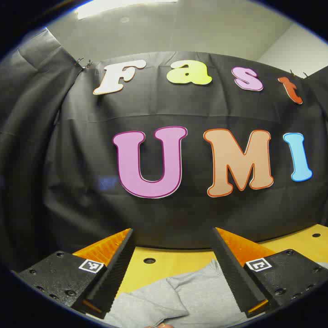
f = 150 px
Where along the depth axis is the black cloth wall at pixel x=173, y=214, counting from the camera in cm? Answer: 57.5 cm
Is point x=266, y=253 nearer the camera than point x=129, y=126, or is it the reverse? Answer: Point x=266, y=253
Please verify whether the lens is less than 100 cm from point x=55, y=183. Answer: Yes
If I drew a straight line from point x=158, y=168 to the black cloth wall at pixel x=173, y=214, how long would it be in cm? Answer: 23.0 cm
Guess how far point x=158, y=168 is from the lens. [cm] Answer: 59.7 cm
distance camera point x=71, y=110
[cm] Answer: 61.9 cm
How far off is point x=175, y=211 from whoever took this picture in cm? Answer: 57.4 cm
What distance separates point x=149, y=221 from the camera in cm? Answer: 58.8 cm
